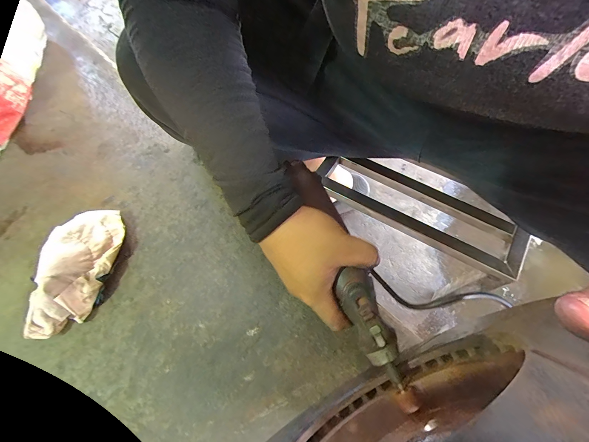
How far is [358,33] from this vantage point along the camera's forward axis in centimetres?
16.7

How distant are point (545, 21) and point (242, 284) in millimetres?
327

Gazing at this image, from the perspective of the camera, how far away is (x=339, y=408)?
0.754 feet

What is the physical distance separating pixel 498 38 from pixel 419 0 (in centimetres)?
4.1

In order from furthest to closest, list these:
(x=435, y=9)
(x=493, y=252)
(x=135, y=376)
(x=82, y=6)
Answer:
(x=82, y=6)
(x=493, y=252)
(x=135, y=376)
(x=435, y=9)

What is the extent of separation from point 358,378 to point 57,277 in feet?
1.191

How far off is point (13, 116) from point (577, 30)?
75.3 cm

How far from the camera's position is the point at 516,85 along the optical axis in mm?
143

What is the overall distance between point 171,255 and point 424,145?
0.348 meters

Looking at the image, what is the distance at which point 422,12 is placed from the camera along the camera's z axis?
13.4 cm

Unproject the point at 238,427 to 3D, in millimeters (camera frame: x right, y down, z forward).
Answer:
(-57, 209, 277)

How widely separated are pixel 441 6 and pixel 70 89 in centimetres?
66.3

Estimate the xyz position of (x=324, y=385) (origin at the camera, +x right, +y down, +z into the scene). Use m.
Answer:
(0.031, 0.172, 0.287)

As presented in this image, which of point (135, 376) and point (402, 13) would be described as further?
point (135, 376)

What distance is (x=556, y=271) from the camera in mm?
566

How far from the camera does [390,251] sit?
592 millimetres

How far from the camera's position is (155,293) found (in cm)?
34.2

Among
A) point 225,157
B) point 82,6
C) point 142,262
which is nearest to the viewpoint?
point 225,157

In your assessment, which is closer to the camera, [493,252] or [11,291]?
[11,291]

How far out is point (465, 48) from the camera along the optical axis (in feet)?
0.452

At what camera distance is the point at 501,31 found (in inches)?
4.96

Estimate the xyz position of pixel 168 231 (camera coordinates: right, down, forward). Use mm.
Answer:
(-176, 15, 383)

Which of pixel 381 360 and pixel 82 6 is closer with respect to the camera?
pixel 381 360
